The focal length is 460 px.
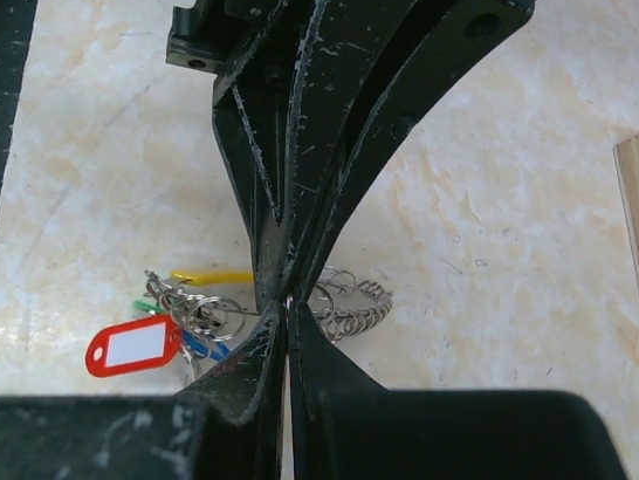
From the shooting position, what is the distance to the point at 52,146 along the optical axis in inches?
10.22

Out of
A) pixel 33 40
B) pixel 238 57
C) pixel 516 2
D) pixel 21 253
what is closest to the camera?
pixel 516 2

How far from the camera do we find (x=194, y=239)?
0.893ft

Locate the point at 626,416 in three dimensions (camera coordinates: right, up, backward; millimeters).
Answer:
(228, -131, -342)

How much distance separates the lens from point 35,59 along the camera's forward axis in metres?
0.27

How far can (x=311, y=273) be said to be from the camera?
0.506 feet

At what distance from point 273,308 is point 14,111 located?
24.3 cm

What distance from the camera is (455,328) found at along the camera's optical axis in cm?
31.5

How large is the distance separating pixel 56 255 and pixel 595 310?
38.0 cm

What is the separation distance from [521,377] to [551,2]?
0.36 meters

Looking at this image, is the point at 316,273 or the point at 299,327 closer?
the point at 299,327

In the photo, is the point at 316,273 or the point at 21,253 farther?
the point at 21,253

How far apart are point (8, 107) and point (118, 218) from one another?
0.332 feet

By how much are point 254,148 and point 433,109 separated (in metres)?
0.25

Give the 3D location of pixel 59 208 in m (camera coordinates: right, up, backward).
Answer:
(-0.146, 0.017, -0.251)

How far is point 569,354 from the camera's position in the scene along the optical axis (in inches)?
13.42

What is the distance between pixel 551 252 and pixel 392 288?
0.15 meters

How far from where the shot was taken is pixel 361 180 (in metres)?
0.14

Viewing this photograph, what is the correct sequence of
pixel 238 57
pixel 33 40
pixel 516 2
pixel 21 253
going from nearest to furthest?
pixel 516 2 < pixel 238 57 < pixel 21 253 < pixel 33 40

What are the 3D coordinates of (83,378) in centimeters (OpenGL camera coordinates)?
(-12.3, -7.2, -23.1)

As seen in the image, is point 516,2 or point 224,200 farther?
point 224,200

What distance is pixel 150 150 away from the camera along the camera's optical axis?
0.28 metres

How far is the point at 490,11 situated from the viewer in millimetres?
103
